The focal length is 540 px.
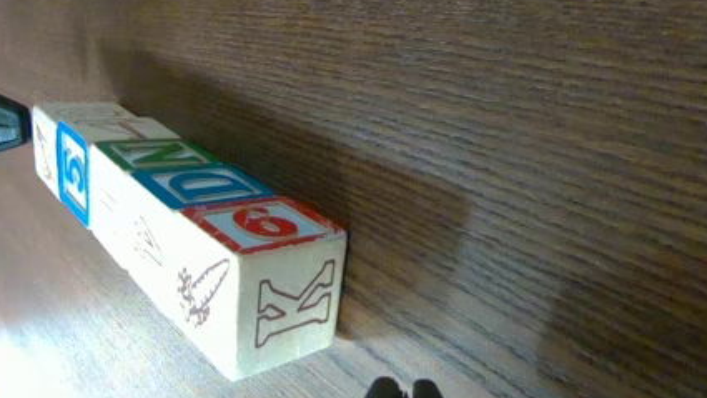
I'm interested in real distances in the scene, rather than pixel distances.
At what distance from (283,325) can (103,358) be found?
0.212 m

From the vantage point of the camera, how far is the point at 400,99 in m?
0.113

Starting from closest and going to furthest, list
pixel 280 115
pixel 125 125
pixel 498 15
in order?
pixel 498 15, pixel 280 115, pixel 125 125

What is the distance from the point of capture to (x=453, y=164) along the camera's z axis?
0.104m

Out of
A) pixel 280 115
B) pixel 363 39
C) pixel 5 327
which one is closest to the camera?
pixel 363 39

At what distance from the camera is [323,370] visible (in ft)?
0.476

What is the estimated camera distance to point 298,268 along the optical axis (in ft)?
0.398

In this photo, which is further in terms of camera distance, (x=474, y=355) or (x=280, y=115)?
(x=280, y=115)

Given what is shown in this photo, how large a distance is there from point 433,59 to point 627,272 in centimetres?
5.3

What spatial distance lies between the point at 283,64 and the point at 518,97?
2.77 inches

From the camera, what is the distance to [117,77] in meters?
0.229

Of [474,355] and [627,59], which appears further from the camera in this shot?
[474,355]

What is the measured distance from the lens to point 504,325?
99 mm

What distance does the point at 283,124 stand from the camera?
145 millimetres

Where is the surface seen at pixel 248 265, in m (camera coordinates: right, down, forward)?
(-0.021, 0.014, 0.113)

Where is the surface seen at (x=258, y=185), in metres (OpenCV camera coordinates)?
(-0.025, -0.004, 0.151)

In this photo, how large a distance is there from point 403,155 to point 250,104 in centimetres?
6.1

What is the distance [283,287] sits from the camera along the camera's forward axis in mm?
120

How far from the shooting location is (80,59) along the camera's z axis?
261 millimetres

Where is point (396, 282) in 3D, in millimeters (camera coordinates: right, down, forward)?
(10, 19, 120)

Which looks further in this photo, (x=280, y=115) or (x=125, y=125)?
(x=125, y=125)

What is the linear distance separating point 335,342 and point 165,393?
0.129 meters
